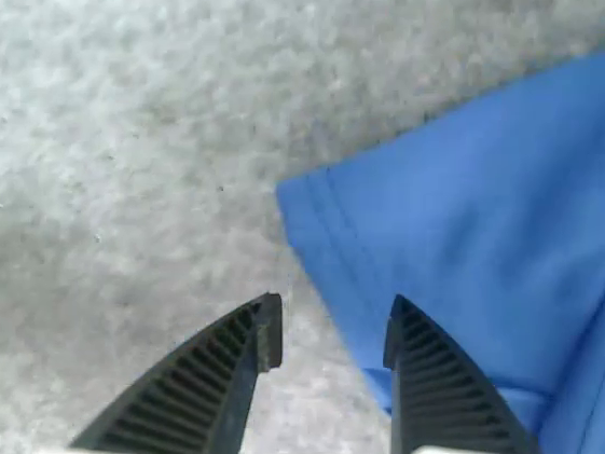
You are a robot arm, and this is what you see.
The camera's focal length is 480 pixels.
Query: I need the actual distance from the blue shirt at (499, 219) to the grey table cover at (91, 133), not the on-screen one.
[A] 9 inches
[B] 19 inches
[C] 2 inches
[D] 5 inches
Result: D
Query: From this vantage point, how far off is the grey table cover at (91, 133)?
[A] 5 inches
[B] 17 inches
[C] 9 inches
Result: A
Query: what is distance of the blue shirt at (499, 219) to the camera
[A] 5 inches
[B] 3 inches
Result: A
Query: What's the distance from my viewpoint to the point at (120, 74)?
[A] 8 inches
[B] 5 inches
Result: B
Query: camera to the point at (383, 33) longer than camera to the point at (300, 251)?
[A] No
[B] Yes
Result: A
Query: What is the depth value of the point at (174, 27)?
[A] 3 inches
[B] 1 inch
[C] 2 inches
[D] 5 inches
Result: D
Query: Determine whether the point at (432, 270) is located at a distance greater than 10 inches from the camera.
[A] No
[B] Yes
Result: A
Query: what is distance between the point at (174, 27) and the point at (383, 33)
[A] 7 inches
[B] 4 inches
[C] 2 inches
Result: C
